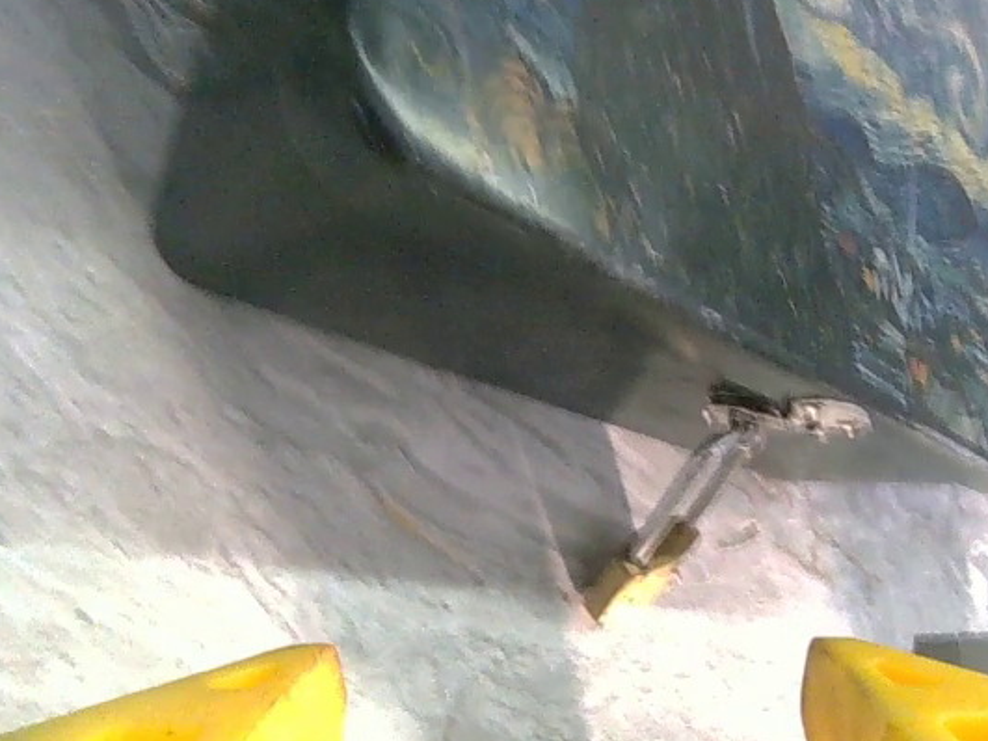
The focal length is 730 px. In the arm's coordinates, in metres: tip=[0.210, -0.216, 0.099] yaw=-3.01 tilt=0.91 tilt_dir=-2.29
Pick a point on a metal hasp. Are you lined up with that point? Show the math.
Metal hasp: at (741, 421)
Spot straight below the gripper: (289, 601)
Offset right in the picture: about 0.080 m
Offset up in the picture: about 0.039 m
Picture right, in the arm's axes = (cos(yaw), sin(yaw)) = (cos(-3.01), sin(-3.01)) = (-0.991, -0.131)
Picture up, in the arm's axes = (-sin(yaw), cos(yaw)) = (0.131, -0.991)
Move = offset right * picture right + offset up * picture up = 0.080 * (-0.991, -0.131) + 0.039 * (0.131, -0.991) = (-0.074, -0.049) m
New position = tip + move = (0.210, -0.216) + (-0.074, -0.049) = (0.136, -0.265) m
Length of the move = sqrt((-0.074)^2 + (-0.049)^2) = 0.089 m
Lined up (within 0.02 m)? 0.089 >= 0.02, so no
